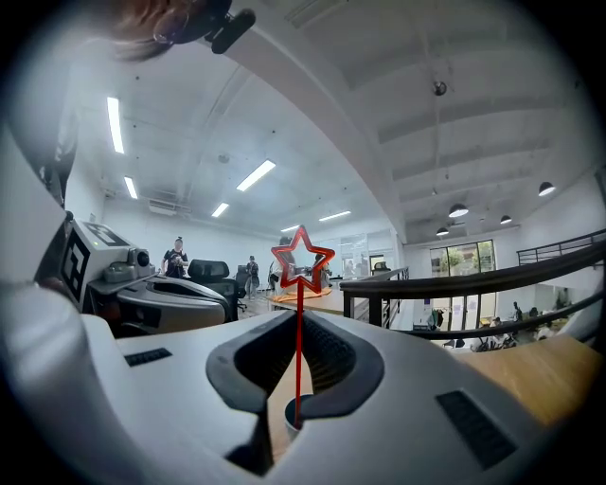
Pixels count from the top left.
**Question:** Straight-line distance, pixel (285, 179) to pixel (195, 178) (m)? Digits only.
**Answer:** 2.6

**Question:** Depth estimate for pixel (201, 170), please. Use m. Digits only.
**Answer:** 3.3

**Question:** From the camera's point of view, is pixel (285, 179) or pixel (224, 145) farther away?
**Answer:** pixel (285, 179)

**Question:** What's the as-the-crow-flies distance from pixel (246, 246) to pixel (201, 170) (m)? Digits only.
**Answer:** 3.8

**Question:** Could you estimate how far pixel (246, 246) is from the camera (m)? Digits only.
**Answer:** 6.4

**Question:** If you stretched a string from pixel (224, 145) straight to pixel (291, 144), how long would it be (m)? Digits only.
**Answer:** 1.5

